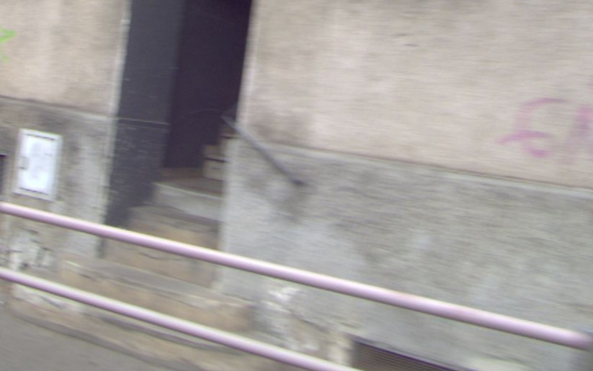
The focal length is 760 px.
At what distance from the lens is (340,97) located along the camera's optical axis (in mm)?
4357

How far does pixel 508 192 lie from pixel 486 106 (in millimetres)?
434

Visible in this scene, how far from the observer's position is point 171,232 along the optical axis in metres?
5.17

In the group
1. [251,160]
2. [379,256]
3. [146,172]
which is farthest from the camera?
[146,172]

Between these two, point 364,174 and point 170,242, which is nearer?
point 364,174

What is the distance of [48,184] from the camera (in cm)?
516

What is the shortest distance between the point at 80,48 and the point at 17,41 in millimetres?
597

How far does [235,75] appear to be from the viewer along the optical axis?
6.88 m

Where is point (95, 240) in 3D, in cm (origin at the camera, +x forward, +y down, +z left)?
(502, 36, 135)

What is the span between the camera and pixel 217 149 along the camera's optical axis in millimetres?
6817

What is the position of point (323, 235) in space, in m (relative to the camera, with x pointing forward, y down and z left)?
(4.36, 0.27, -0.14)

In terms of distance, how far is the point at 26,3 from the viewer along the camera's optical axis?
5316 millimetres

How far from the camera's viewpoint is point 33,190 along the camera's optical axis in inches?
206

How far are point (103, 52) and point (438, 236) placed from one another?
2505mm

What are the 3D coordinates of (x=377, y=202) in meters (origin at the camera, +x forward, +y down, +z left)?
(4.26, 0.08, -0.43)

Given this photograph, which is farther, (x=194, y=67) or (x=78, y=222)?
(x=194, y=67)

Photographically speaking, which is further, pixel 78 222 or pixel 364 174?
pixel 78 222

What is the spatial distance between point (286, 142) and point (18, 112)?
6.87ft

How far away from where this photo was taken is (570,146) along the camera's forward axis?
12.8ft

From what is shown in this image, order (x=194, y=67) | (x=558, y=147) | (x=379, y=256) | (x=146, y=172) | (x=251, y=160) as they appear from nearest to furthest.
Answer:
(x=558, y=147) → (x=379, y=256) → (x=251, y=160) → (x=146, y=172) → (x=194, y=67)

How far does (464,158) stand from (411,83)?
18.7 inches

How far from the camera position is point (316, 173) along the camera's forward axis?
4381 mm

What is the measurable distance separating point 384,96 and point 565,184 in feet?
3.28
